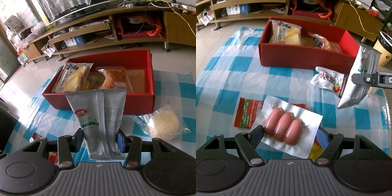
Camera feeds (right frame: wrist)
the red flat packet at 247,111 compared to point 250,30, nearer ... The red flat packet at 247,111.
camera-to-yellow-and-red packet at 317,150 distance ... 7 in.
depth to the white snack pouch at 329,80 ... 10 in.
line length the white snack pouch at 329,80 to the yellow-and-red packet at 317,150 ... 6 in.
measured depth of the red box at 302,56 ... 10 in.
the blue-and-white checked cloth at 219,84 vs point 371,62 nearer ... Point 371,62.
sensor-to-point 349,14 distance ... 25 in.
